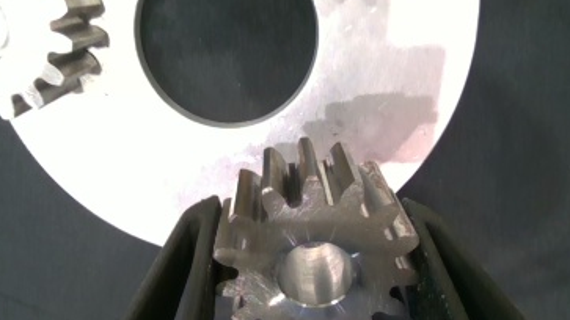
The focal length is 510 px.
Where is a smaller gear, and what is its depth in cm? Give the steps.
Location: (316, 264)
Edge pixels: (220, 225), (414, 271)
Apparent span = sqrt((414 - 220)^2 + (271 - 225)^2) = 199 px
True span ≈ 4.0 cm
Distance from the camera = focal length * true span / apparent span = 510 * 4.0 / 199 = 10.3 cm
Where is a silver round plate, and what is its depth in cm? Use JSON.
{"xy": [393, 91], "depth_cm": 14.9}
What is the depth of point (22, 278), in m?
0.18
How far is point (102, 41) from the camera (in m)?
0.14
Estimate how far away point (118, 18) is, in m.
0.14
